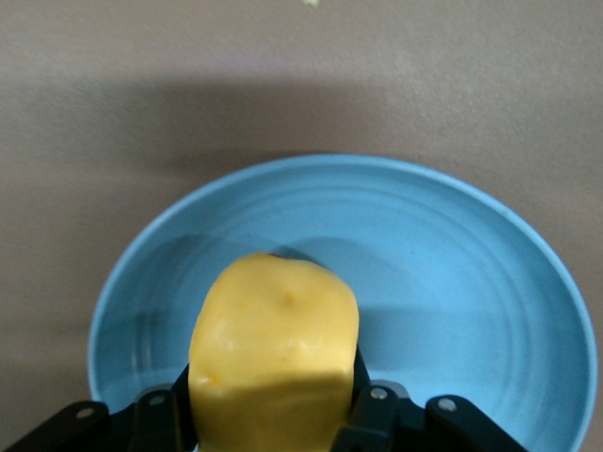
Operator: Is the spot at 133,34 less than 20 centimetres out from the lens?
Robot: Yes
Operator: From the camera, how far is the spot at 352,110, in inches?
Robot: 5.2 inches or so.
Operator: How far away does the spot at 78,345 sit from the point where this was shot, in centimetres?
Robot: About 17.1 centimetres from the camera.
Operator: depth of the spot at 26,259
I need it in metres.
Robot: I'd say 0.160 metres.
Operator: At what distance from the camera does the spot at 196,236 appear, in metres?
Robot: The spot at 196,236 sits about 0.139 metres away.
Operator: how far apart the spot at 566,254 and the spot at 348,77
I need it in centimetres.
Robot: Straight line: 10.9 centimetres.
